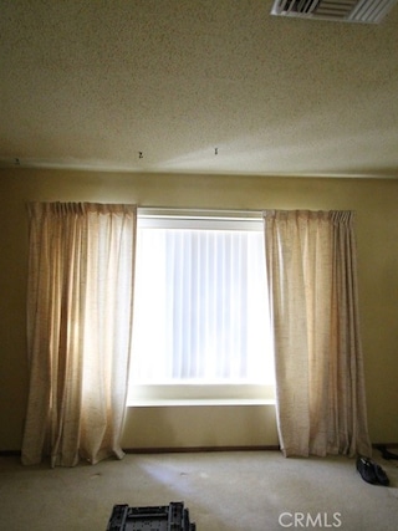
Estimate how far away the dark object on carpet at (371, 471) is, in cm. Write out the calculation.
Edges: (355, 462), (390, 484)
Actual span ≈ 28.3 cm
Span in the image = √((390 - 355)² + (484 - 462)²) = 41 px
Focal length ≈ 320 px
Depth = focal length · actual span / span in the image = 320 · 28.3 / 41 = 220.9 cm
